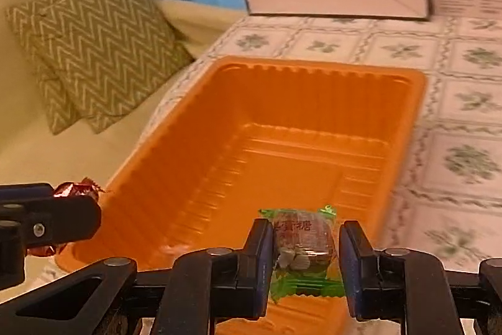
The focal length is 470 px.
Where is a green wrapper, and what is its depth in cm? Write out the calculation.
Location: (301, 241)
Endpoints: (298, 209), (307, 296)
Span in the image = √((307 - 298)² + (296 - 209)²) = 87 px
Real span ≈ 2.7 cm
Distance = focal length · real span / span in the image = 470 · 2.7 / 87 = 14.6 cm
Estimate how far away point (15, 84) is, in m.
1.122
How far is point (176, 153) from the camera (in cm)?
40.7
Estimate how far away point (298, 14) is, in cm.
67.1
